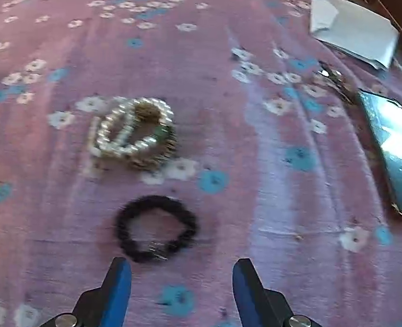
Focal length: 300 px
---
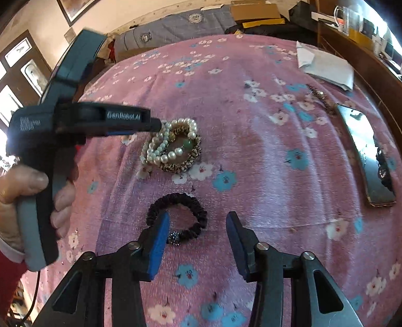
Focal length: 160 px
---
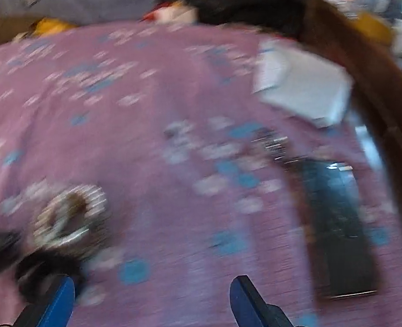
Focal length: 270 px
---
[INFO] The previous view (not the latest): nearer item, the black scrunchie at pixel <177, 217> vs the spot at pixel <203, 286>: spot at pixel <203, 286>
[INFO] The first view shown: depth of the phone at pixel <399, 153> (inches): 10.2
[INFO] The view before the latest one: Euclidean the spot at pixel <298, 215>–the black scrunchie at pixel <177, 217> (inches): 4.5
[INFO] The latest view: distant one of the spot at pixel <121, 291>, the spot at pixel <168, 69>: spot at pixel <168, 69>
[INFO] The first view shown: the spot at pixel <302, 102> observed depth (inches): 11.6
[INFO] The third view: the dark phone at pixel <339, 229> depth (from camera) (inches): 9.6
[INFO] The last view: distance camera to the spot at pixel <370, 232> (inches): 9.8
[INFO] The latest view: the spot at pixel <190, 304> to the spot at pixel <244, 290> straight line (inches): 4.7
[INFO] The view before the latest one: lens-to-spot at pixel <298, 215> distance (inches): 4.8
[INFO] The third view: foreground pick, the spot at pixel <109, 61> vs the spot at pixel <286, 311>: spot at pixel <286, 311>
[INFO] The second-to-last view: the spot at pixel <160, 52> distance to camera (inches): 18.0
